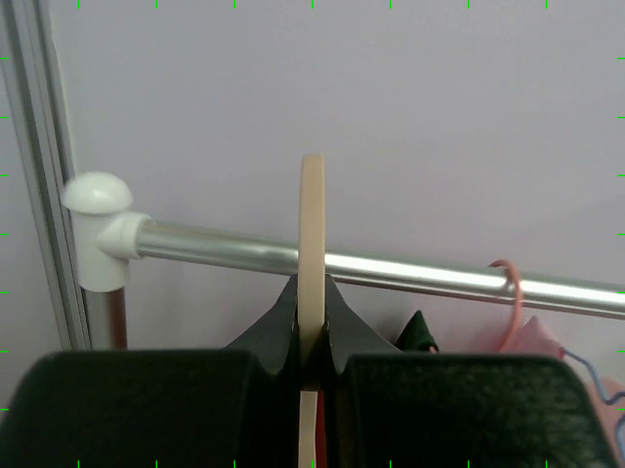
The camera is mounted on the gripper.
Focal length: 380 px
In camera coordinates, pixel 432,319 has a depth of 49 cm.
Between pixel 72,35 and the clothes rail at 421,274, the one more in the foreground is the clothes rail at 421,274.
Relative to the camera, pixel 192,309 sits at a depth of 49 cm.
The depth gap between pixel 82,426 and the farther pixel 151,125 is 35 cm.
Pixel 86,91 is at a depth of 36 cm.
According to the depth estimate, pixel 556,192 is 41 cm from the camera.
